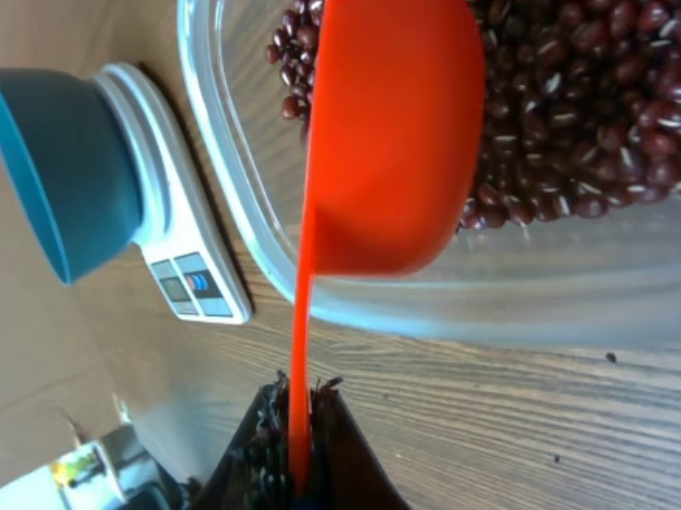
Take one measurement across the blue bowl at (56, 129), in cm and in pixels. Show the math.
Real span: about 14.0 cm
Edges: (29, 69), (110, 258)
Apparent span = sqrt((110 - 29)^2 + (258 - 69)^2) = 206 px
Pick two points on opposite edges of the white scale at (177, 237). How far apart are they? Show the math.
Real span: about 21.3 cm
Edges: (109, 66), (211, 321)
Apparent span = sqrt((211 - 109)^2 + (321 - 66)^2) = 275 px
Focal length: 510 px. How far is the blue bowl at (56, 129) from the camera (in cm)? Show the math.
Depth = focal length * real span / apparent span = 510 * 14.0 / 206 = 34.7 cm
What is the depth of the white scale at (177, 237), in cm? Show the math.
Depth = focal length * real span / apparent span = 510 * 21.3 / 275 = 39.5 cm
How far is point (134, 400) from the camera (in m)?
0.99
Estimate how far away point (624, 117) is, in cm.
11.2
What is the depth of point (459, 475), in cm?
24.5
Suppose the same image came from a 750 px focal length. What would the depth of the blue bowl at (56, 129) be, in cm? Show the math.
Depth = focal length * real span / apparent span = 750 * 14.0 / 206 = 51.0 cm
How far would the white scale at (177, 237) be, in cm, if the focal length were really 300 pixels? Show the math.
Depth = focal length * real span / apparent span = 300 * 21.3 / 275 = 23.2 cm
